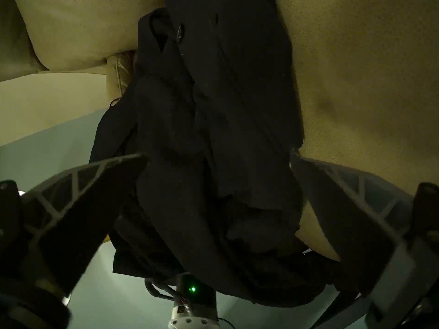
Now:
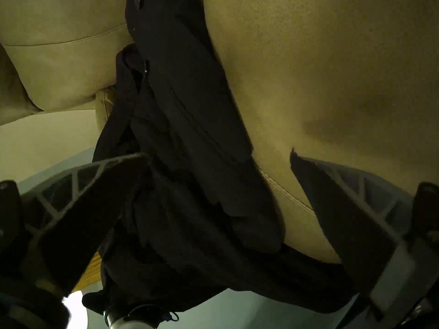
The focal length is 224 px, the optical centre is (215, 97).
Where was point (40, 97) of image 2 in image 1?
[47, 55]
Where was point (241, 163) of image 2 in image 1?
[288, 152]
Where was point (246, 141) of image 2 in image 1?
[300, 129]
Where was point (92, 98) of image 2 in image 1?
[103, 63]
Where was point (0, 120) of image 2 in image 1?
[2, 75]
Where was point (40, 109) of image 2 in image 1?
[46, 68]
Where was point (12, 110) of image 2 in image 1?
[15, 66]
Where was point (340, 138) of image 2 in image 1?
[436, 139]
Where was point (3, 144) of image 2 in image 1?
[2, 101]
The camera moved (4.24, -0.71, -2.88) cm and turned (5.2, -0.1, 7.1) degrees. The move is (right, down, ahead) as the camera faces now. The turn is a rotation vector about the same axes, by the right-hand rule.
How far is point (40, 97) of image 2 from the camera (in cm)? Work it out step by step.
Same point in image 1: (47, 55)
Lens distortion: too large to triangulate
Depth by eye ≈ 53.7 cm
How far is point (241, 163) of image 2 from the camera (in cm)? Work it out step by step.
Same point in image 1: (288, 152)
Lens distortion: small
Corrected for the turn = (288, 152) rotated by (-5.2, 0.1, -7.1) degrees = (298, 164)
Parallax in x = 298 − 241 = 57 px
Pixels from centre = 298 − 215 = 83 px
Depth = (focal length × move right − pixels from centre × move ahead) ÷ parallax = (224 × 4.24 − 83 × (-2.88)) ÷ 57 = (949.76 − (-239.04)) ÷ 57 = 1188.8 ÷ 57 = 20.9 cm
